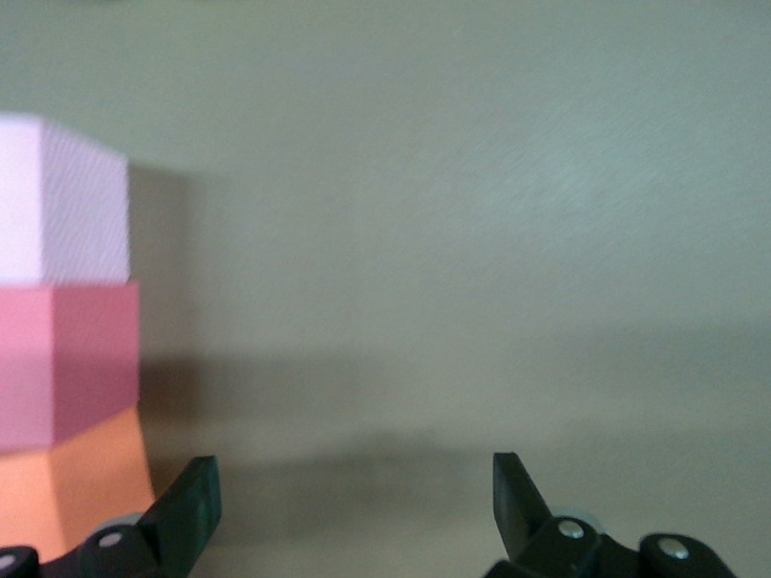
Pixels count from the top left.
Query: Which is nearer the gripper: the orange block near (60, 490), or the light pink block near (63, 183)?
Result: The orange block
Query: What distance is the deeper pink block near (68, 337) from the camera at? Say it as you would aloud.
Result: Eighteen centimetres
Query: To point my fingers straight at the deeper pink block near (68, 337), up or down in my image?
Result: Up
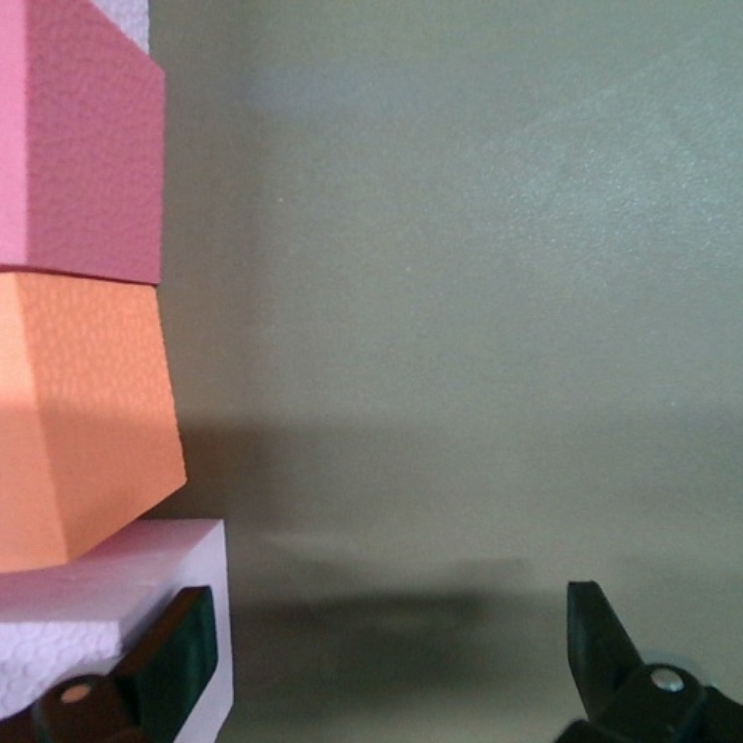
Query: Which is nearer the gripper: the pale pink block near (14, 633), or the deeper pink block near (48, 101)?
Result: The pale pink block
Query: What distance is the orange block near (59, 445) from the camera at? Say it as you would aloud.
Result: Twelve centimetres
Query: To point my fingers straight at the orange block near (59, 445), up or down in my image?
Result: Up
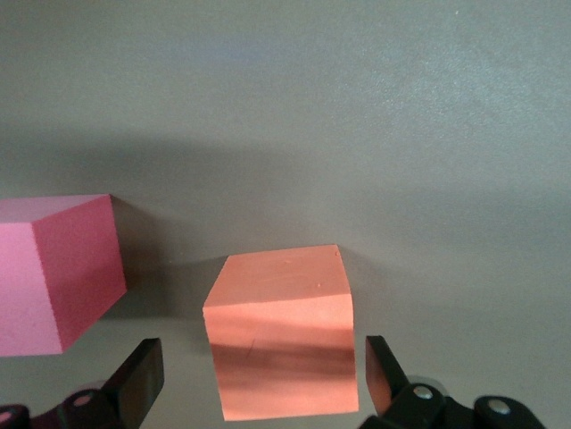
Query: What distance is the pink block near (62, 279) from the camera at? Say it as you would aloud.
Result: Fifteen centimetres
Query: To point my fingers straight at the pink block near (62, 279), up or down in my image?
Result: Up
